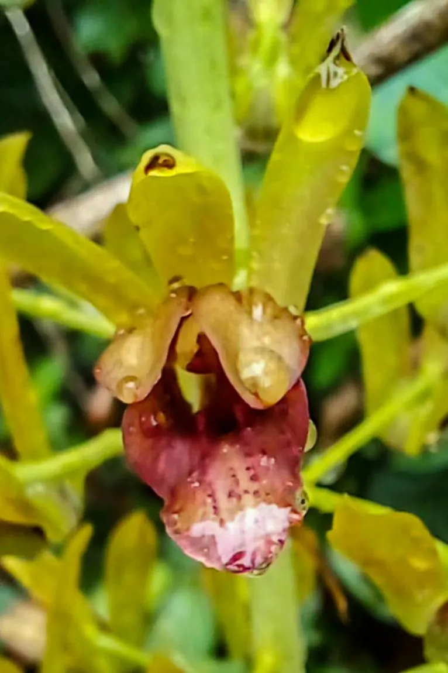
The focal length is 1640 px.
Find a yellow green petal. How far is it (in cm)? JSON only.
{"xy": [309, 178], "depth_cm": 8.0}
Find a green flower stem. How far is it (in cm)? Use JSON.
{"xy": [371, 426], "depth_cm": 9.7}
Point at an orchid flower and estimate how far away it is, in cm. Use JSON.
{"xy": [232, 330], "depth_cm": 7.9}
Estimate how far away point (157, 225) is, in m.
0.079
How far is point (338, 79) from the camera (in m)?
0.076
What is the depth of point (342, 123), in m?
0.078
